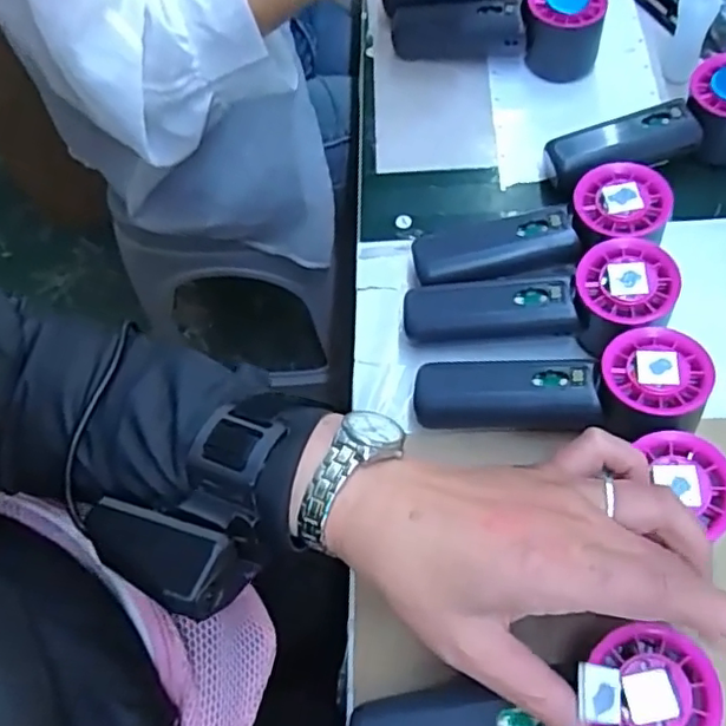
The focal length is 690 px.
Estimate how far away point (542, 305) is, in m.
0.392
